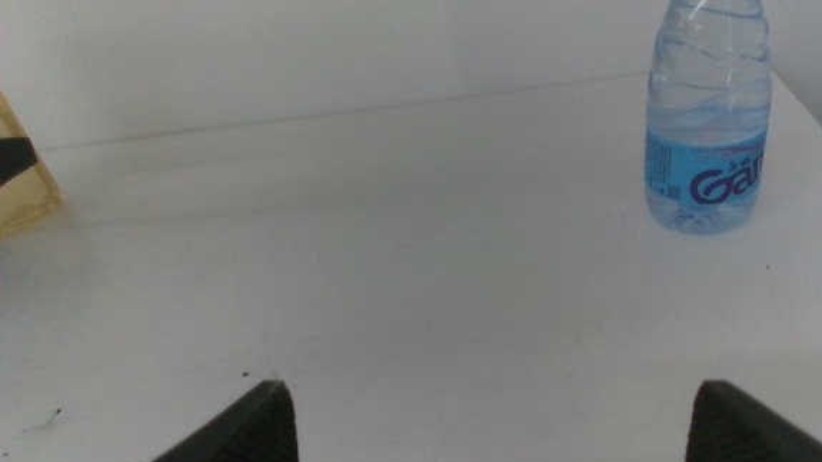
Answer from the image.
| gripper-frame offset to the bottle near (x=709, y=83) | 0.122 meters right, 0.038 meters up, 0.245 meters forward |
